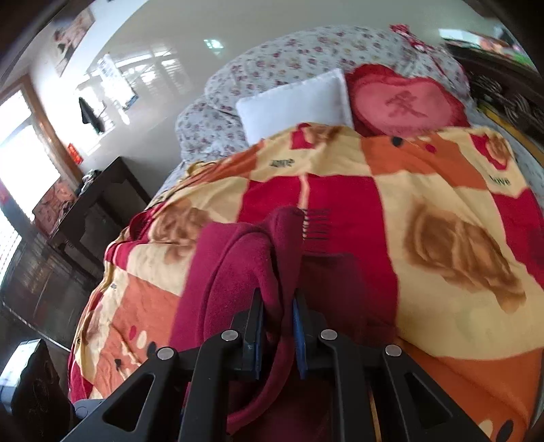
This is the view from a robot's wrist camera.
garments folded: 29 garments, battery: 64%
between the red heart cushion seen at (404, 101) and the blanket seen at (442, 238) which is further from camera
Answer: the red heart cushion
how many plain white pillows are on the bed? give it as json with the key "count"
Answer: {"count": 1}
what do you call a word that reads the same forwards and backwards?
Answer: it's called a palindrome.
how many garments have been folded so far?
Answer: 29 garments have been folded so far.
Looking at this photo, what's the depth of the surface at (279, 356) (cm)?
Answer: roughly 10.2cm
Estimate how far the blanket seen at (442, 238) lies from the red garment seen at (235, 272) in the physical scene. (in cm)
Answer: roughly 27.1cm
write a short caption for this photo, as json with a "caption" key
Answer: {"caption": "a gripper holding up a piece of clothing over a patterned bed"}
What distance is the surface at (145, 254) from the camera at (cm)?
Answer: roughly 38.5cm
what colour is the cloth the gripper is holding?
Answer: it's a dark red, kind of maroon.
